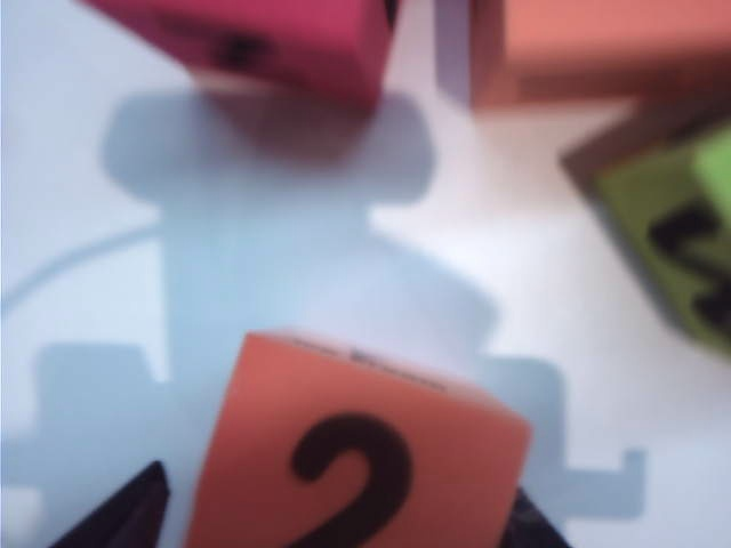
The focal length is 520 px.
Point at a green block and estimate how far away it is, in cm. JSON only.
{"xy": [666, 196], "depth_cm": 9.7}
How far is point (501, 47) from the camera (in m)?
0.080
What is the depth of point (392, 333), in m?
0.135
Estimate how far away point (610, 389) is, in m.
0.131
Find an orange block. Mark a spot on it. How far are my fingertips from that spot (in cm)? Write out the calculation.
Where the fingertips would meet: pixel (324, 483), depth ≈ 9.5 cm
Orange block: pixel (340, 450), depth ≈ 7.7 cm
Forward = object depth − fingertip depth = 7.7 − 9.5 = -1.8 cm
Right of the fingertips ≈ 0.4 cm
Down from the fingertips ≈ -1.2 cm
Total distance = √(forward² + right² + down²) = √((-1.8)² + 0.4² + (-1.2)²) = 2.2 cm
